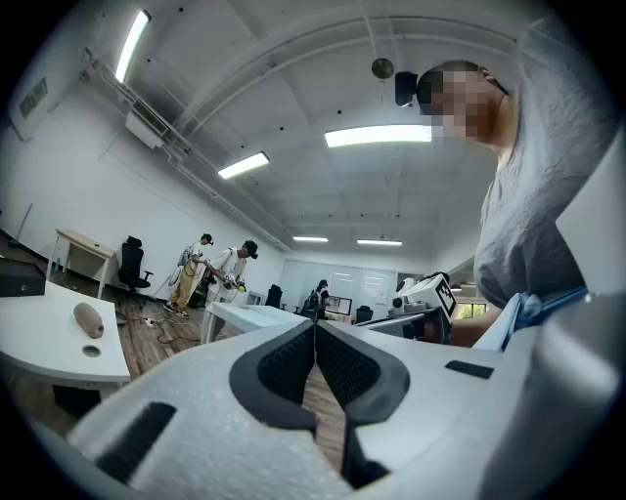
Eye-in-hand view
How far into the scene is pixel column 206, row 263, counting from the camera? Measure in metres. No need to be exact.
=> 1.71 m
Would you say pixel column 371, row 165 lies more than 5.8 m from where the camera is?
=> no
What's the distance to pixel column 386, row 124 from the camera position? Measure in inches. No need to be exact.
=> 51 in
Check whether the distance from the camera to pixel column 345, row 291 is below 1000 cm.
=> yes
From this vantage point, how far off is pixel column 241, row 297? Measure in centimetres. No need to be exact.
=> 442 cm
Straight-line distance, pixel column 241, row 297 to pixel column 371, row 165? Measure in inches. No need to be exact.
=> 203 in
